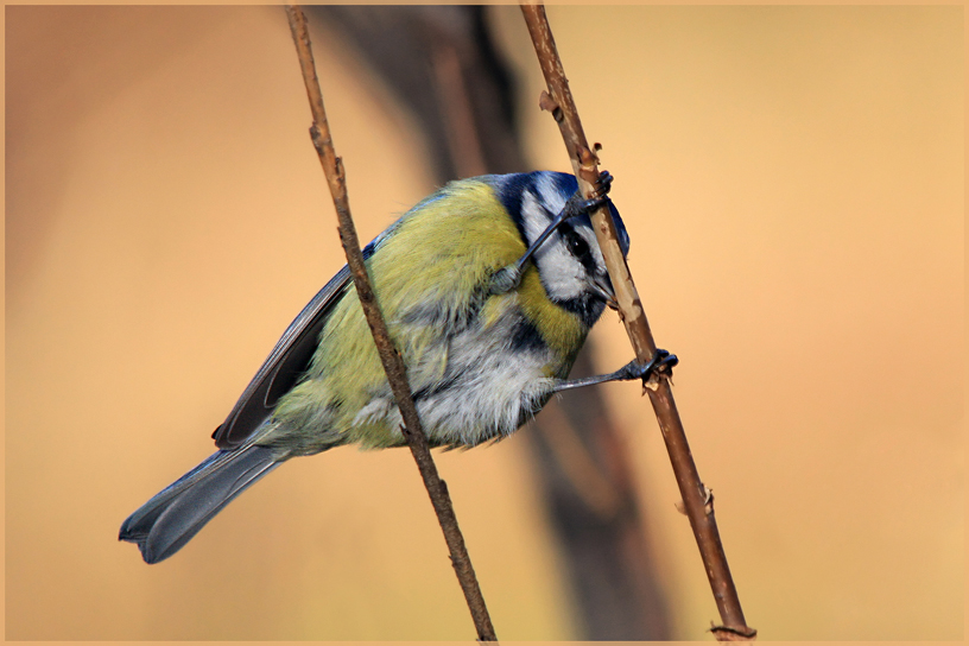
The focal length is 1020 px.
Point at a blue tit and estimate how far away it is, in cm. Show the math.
Pixel: (448, 328)
Opposite edges: (120, 537), (614, 214)
Apparent size = sqrt((614 - 120)**2 + (537 - 214)**2) = 590 px
Actual size ~ 11.0 cm
Depth = focal length * actual size / apparent size = 1020 * 11.0 / 590 = 19.0 cm
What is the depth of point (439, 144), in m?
0.170
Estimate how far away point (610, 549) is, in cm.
16.8
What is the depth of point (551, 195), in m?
0.191
